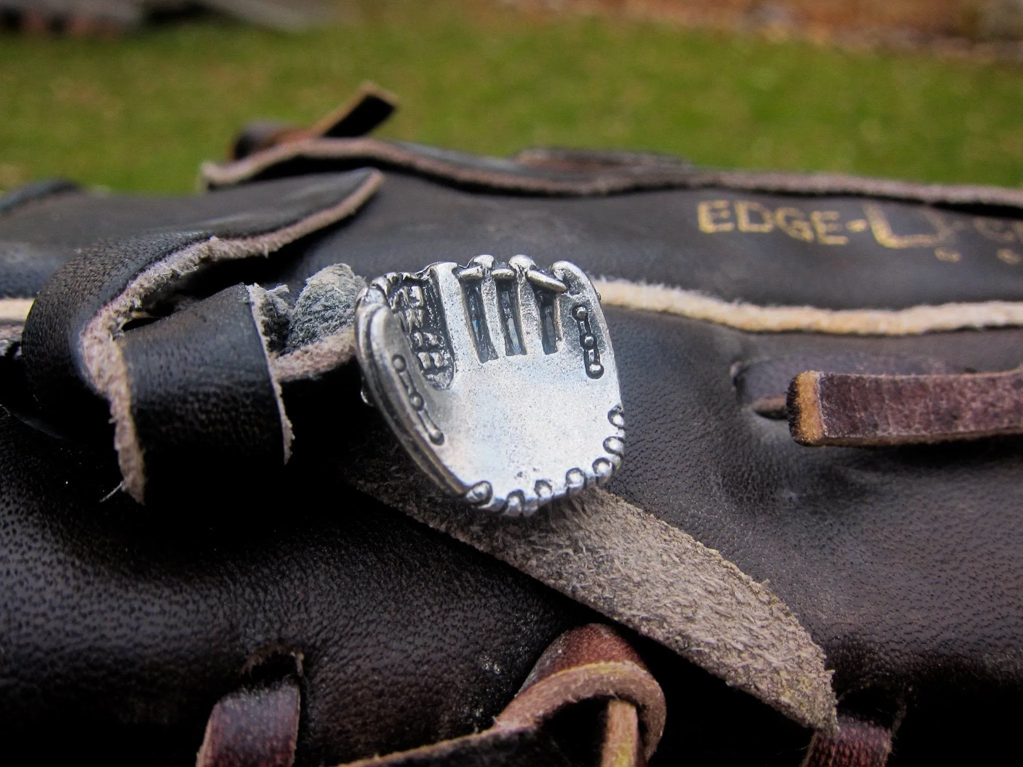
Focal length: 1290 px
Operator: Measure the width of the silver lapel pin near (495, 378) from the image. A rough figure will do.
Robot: 0.02 m.
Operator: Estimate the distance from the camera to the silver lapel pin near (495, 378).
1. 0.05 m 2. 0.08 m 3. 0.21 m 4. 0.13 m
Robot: 2
